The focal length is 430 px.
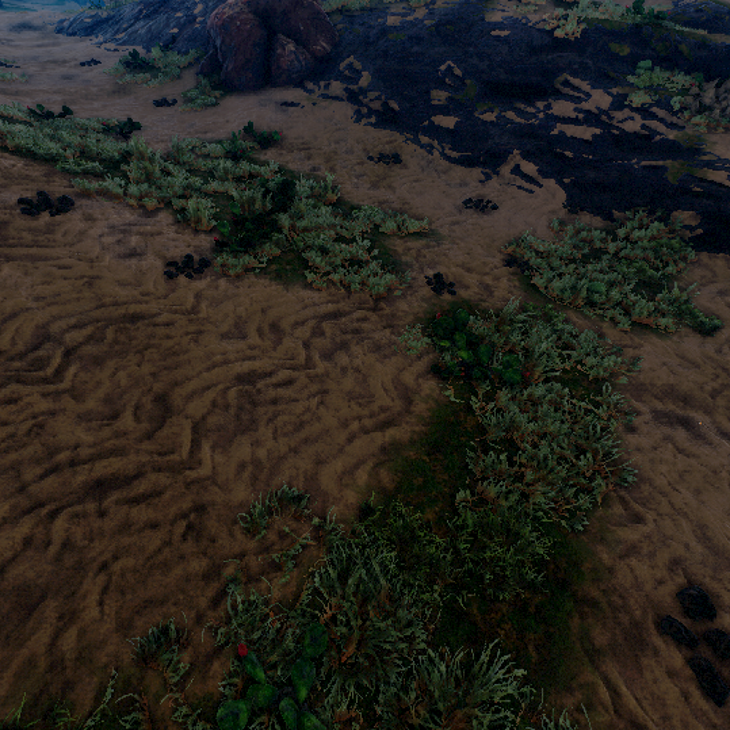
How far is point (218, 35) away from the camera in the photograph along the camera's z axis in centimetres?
1279

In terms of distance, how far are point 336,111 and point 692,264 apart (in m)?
9.11

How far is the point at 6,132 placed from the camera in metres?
7.12

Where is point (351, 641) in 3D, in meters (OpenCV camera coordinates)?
(-0.07, 1.35, 2.07)

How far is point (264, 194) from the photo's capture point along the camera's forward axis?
23.8 feet

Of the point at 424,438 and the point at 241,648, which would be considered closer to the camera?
the point at 241,648

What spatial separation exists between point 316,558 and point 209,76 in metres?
15.5

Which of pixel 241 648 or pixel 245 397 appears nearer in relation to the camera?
pixel 241 648

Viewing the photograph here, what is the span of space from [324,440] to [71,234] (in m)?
4.14

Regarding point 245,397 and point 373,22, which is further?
point 373,22

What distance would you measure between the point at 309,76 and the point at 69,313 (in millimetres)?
12042

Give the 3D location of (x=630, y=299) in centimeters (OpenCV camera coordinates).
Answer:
(369, -89, 606)

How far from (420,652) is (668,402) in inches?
143

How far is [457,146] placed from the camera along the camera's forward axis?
10221 mm

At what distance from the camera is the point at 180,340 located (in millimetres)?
3945

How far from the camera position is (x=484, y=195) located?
8.84 m

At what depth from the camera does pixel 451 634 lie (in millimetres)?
2249

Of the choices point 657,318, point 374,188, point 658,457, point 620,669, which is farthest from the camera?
point 374,188

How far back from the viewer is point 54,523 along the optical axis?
7.96 feet

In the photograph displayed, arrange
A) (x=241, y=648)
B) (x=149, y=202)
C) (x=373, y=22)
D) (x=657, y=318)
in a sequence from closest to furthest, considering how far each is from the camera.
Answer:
(x=241, y=648) < (x=657, y=318) < (x=149, y=202) < (x=373, y=22)

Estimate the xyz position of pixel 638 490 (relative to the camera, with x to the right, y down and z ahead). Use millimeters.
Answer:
(2120, 981, 3334)

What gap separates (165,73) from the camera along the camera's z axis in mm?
14008

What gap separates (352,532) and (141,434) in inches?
65.1
